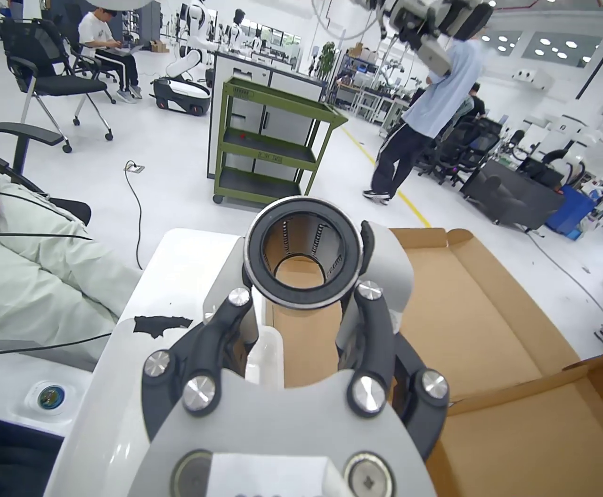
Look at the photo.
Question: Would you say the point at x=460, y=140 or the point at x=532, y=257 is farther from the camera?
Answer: the point at x=460, y=140

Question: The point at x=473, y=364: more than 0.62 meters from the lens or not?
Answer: no

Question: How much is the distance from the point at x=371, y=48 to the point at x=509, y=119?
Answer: 3.31 meters

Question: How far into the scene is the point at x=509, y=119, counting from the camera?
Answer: 4.43 meters

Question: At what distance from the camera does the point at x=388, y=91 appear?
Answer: 4.18 meters

